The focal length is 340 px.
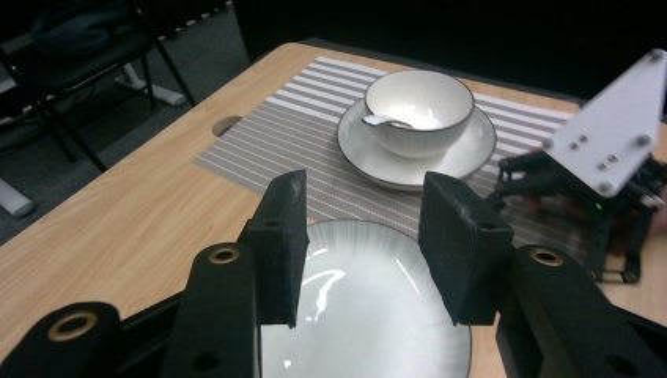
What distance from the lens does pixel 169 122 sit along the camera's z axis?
1.542m

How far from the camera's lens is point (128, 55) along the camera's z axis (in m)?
1.117

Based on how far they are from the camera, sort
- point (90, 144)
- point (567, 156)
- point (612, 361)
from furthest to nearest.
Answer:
point (90, 144)
point (567, 156)
point (612, 361)

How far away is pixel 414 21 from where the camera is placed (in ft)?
4.733

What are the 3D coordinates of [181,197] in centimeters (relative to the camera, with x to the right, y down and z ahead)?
(-17.7, 0.9, 39.7)

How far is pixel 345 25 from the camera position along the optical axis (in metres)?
1.630

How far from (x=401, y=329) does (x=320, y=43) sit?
173.9 cm

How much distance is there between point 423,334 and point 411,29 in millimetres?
1481

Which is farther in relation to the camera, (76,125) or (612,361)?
(76,125)

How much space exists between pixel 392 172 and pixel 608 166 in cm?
20.1

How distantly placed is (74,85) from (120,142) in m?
0.480

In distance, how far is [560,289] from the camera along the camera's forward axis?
6.0 cm

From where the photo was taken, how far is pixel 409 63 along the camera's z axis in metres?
1.584

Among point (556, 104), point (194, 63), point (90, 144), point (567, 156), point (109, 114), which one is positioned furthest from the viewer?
point (194, 63)

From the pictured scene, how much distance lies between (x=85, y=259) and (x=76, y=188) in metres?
1.218

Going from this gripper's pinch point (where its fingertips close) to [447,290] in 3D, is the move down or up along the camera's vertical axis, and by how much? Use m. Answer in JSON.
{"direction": "down", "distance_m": 0.018}

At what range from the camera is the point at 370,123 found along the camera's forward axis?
0.316 metres

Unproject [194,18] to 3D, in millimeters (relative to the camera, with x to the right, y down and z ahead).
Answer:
(-923, -1138, 2252)

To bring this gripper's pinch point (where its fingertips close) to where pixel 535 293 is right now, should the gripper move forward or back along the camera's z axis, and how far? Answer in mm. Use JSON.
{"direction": "back", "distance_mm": 54}

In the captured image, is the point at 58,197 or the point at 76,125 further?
the point at 76,125

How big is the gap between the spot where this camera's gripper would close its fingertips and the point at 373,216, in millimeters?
245

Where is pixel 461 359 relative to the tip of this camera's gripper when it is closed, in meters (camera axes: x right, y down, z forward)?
(0.076, 0.107, 0.115)

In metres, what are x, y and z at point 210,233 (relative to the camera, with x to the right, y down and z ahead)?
(-0.130, 0.046, 0.358)

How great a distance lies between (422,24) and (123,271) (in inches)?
57.71

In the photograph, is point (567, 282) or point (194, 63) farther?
point (194, 63)

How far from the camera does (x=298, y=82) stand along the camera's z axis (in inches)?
21.45

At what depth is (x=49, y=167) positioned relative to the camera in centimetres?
140.7
